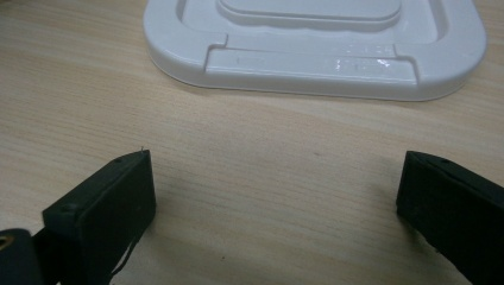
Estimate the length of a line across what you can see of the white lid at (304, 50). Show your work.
True span ≈ 15.5 cm
Opposite edges: (150, 50), (484, 50)
Apparent span = 484 - 150 = 334 px
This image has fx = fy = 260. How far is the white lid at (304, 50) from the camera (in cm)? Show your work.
Distance from the camera = focal length * true span / apparent span = 260 * 15.5 / 334 = 12.1 cm
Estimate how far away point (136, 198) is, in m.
0.071
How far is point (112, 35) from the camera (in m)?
0.141
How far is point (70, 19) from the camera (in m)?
0.147
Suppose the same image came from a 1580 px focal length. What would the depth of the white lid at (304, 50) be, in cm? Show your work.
Distance from the camera = focal length * true span / apparent span = 1580 * 15.5 / 334 = 73.3 cm
